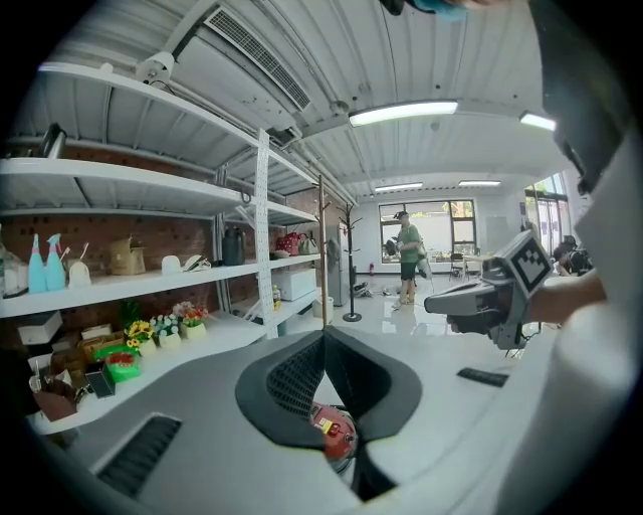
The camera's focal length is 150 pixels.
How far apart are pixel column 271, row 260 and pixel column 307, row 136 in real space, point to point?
approximately 1.82 metres
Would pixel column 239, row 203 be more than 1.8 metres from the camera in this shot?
no
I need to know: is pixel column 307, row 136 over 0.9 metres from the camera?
yes
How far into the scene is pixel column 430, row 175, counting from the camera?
approximately 2.99 metres
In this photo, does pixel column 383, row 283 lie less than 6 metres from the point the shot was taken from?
yes
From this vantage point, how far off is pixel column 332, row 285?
approximately 2.64 metres
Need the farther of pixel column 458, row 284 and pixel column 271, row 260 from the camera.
pixel column 458, row 284
